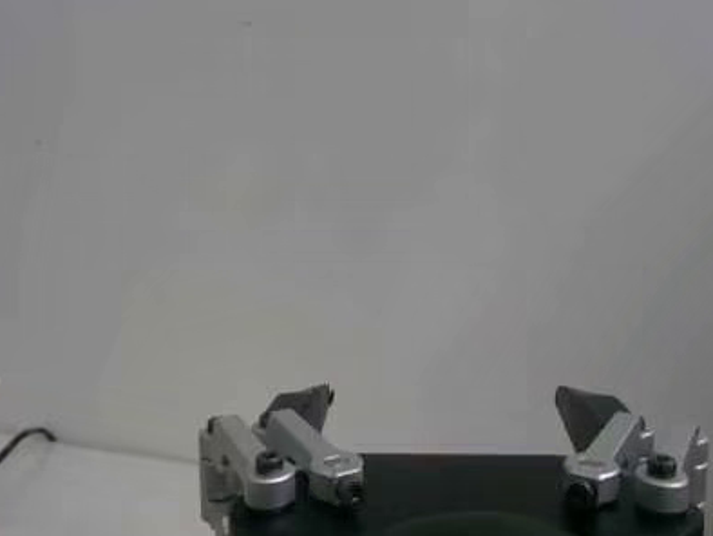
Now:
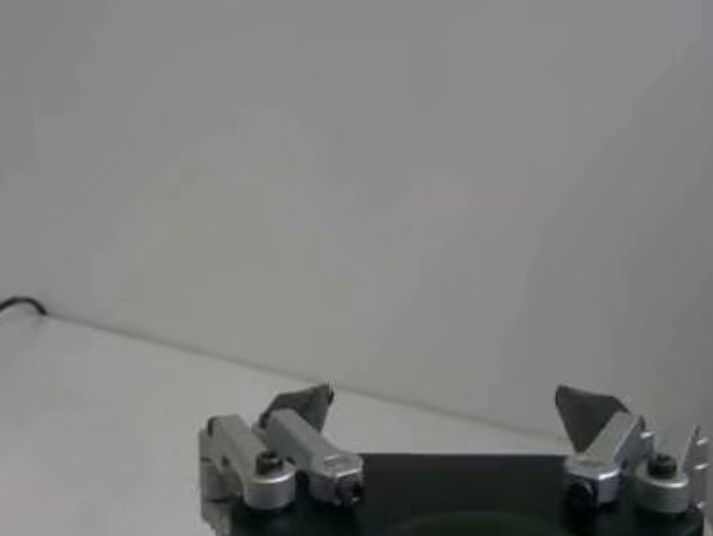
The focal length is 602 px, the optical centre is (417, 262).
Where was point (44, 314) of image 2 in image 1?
[54, 441]
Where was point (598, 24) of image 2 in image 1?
[550, 132]
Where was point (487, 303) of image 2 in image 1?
[477, 392]
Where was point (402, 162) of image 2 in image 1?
[385, 268]
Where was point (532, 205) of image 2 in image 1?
[509, 298]
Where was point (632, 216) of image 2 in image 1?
[602, 301]
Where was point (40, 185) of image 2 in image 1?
[45, 316]
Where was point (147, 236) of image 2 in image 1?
[150, 356]
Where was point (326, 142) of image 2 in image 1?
[313, 256]
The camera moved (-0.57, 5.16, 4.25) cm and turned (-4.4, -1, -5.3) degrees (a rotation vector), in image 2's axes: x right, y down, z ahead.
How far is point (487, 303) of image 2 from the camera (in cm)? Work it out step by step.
Same point in image 1: (477, 392)
Lens distortion: small
Without the rotation = (477, 392) rotated by (4.4, 1, 5.3) degrees = (477, 350)
Disparity in y = 350 − 303 = 47 px
Pixels from centre = 350 − 262 = 88 px
Depth = (focal length × move down − pixels from centre × move ahead) ÷ disparity = (602 × 5.16 − 88 × 4.25) ÷ 47 = (3106.32 − 374) ÷ 47 = 2732.32 ÷ 47 = 58.1 cm
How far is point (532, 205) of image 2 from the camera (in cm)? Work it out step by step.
Same point in image 1: (509, 298)
Lens distortion: small
Without the rotation = (509, 298) rotated by (4.4, 1, 5.3) degrees = (518, 261)
Disparity in y = 261 − 205 = 56 px
Pixels from centre = 261 − 262 = -1 px
Depth = (focal length × move down − pixels from centre × move ahead) ÷ disparity = (602 × 5.16 − (-1) × 4.25) ÷ 56 = (3106.32 − (-4.25)) ÷ 56 = 3110.57 ÷ 56 = 55.5 cm
